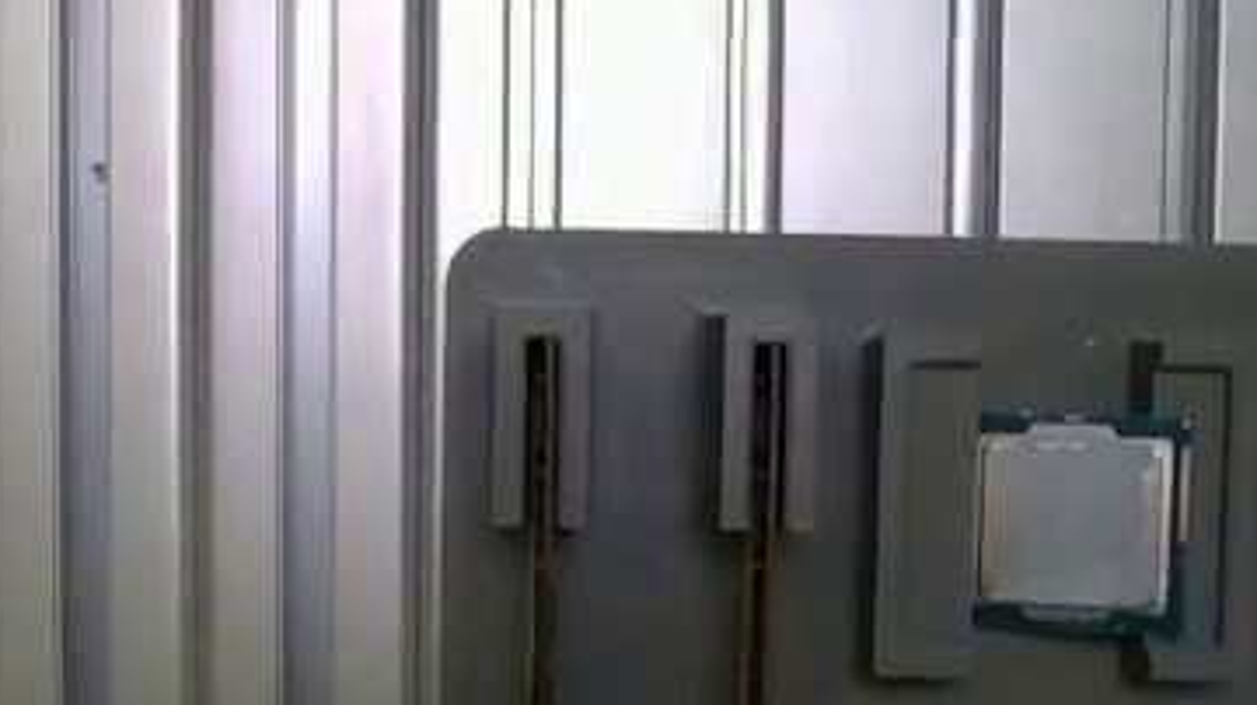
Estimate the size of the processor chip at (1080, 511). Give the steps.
Real size ≈ 3.6 cm
Endpoints: (1078, 632), (1083, 420)
Size in the image = √((1083 - 1078)² + (632 - 420)²) = 212 px
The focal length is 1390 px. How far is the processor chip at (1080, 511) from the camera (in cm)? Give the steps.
Depth = focal length · real size / size in the image = 1390 · 3.6 / 212 = 23.6 cm
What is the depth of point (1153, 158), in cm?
24.4
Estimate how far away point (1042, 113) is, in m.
0.244
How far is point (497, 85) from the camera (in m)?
0.242
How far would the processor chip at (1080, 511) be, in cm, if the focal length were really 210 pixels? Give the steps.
Depth = focal length · real size / size in the image = 210 · 3.6 / 212 = 3.6 cm
